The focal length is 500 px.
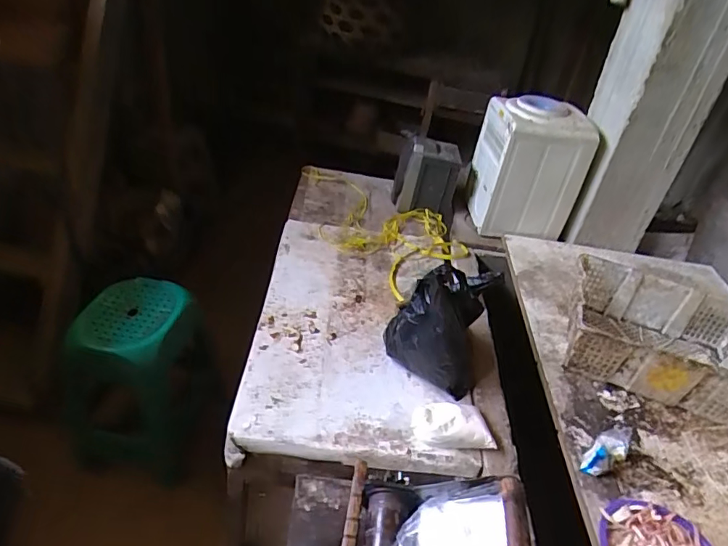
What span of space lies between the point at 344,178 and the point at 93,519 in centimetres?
142.3

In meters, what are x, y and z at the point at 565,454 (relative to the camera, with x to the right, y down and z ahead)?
(0.434, 0.389, 1.075)

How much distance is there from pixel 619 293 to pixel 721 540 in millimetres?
670

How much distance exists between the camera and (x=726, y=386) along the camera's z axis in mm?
1152

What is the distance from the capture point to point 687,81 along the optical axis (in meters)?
1.509

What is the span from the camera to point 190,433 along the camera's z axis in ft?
5.548

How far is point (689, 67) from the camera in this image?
1483 millimetres

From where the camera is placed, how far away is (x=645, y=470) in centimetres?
106.5

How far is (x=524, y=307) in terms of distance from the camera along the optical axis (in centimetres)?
146.6

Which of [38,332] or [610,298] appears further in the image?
[38,332]

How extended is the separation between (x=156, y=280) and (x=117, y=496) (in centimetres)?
60.9

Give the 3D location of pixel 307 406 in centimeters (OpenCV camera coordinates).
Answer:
(-12.5, 29.4, 109.6)

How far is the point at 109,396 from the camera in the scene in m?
1.683

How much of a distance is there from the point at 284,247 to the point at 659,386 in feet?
3.590

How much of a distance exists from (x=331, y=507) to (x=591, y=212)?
135.8 cm

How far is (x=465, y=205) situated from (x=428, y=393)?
984mm

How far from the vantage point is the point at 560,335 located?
1392 millimetres

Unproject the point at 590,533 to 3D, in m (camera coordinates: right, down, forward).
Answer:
(0.432, 0.496, 0.954)

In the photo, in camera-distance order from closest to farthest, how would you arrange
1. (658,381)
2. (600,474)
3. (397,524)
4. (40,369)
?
1. (397,524)
2. (600,474)
3. (658,381)
4. (40,369)

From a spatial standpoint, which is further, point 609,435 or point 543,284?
point 543,284

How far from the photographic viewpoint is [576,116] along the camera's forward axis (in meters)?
1.648

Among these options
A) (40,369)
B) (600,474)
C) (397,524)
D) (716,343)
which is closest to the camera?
(397,524)

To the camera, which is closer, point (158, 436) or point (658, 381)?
point (658, 381)
